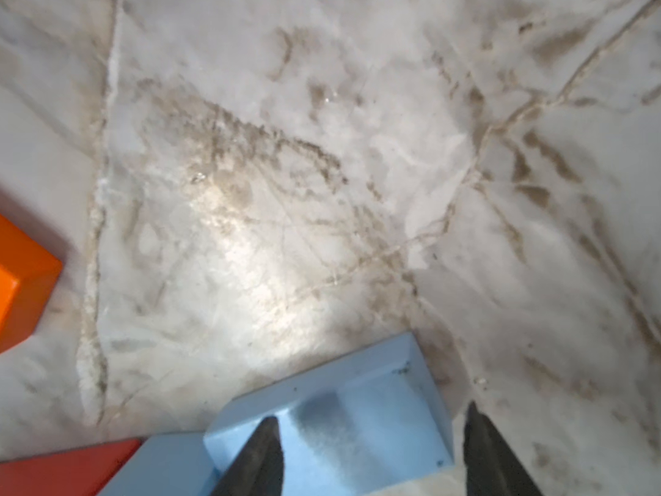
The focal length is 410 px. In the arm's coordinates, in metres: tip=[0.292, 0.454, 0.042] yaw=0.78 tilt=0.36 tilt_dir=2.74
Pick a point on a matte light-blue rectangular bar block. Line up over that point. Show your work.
Matte light-blue rectangular bar block: at (366, 433)
Where the gripper would land: (382, 423)
Gap right in the picture ~ -0.004 m
Gap up in the picture ~ -0.003 m
Picture right, in the arm's axes = (cos(yaw), sin(yaw)) = (cos(0.78), sin(0.78)) = (0.711, 0.703)
Picture up, in the arm's axes = (-sin(yaw), cos(yaw)) = (-0.703, 0.711)
Move = gap right * picture right + gap up * picture up = -0.004 * (0.711, 0.703) + (-0.003) * (-0.703, 0.711) = (-0.001, -0.005) m
Goal = tip + move = (0.292, 0.454) + (-0.001, -0.005) = (0.291, 0.449) m
Distance to move = sqrt((-0.001)**2 + (-0.005)**2) = 0.005 m
Lined up before moving (within 0.02 m)? 0.005 < 0.02, so yes
